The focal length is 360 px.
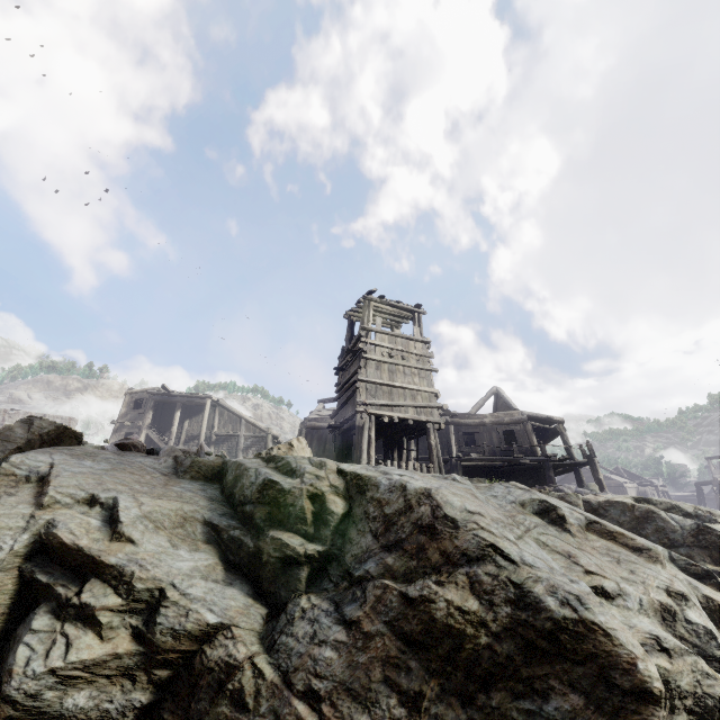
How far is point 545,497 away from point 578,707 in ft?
12.6

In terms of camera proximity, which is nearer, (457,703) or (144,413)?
(457,703)

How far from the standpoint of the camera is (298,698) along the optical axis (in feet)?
10.7

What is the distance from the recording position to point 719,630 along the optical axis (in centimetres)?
585

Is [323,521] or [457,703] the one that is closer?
[457,703]

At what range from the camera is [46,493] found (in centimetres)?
449

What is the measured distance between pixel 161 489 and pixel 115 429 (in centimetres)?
2886

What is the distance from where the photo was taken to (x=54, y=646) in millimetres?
3447

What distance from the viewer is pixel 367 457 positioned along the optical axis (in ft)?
43.4

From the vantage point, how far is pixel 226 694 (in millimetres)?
3447

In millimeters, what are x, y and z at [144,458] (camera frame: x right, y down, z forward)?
(-3691, 1687, 6168)

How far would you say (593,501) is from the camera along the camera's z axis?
9.48 meters

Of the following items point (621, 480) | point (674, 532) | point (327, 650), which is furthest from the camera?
point (621, 480)

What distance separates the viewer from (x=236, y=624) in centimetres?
392

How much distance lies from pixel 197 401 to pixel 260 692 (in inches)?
1159

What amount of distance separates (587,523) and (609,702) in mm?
4063

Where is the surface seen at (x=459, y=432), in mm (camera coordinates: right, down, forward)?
(6257, 4560, 22625)

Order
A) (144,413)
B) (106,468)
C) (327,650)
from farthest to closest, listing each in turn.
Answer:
(144,413), (106,468), (327,650)

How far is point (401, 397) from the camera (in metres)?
14.7

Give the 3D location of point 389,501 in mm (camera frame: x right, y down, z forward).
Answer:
(384, 1818, 4637)

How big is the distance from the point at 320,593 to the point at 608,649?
2.85 m

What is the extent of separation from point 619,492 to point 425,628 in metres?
56.3

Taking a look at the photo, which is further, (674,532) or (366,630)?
(674,532)
